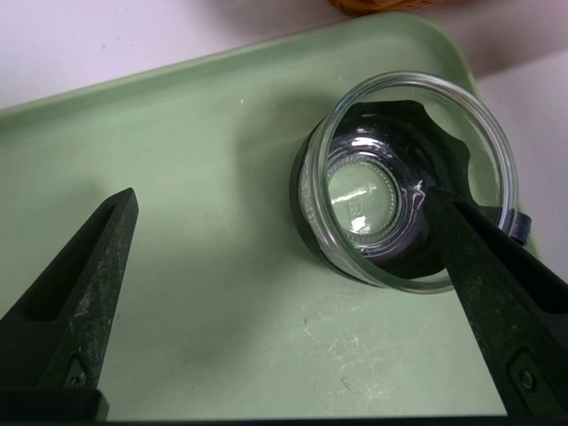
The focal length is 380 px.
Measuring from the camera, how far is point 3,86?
0.145m

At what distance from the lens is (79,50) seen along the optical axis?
0.155 metres

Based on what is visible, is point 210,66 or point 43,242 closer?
point 43,242

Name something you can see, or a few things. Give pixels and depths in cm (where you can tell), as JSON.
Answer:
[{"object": "small round glass cup", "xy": [406, 177]}, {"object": "smooth pale green tray", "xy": [206, 177], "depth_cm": 16.2}]

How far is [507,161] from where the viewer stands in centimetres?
14.6

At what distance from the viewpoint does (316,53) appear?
0.593ft

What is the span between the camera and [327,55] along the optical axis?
182mm

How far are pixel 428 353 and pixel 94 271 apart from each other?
153 millimetres

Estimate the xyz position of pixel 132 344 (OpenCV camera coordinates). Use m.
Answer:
(-0.060, 0.052, 0.147)

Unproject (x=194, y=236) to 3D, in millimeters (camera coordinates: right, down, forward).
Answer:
(-38, 10, 158)

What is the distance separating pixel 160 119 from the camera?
0.159m

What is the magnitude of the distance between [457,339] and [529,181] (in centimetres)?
9.0

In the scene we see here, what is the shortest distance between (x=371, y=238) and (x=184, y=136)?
0.093m

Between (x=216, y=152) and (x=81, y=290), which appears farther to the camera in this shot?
(x=216, y=152)

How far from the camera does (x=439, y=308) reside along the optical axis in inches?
7.18

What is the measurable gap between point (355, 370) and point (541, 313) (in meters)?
0.105

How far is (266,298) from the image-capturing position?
162 millimetres

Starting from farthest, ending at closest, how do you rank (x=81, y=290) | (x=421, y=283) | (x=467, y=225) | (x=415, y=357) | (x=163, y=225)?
(x=415, y=357), (x=163, y=225), (x=421, y=283), (x=467, y=225), (x=81, y=290)
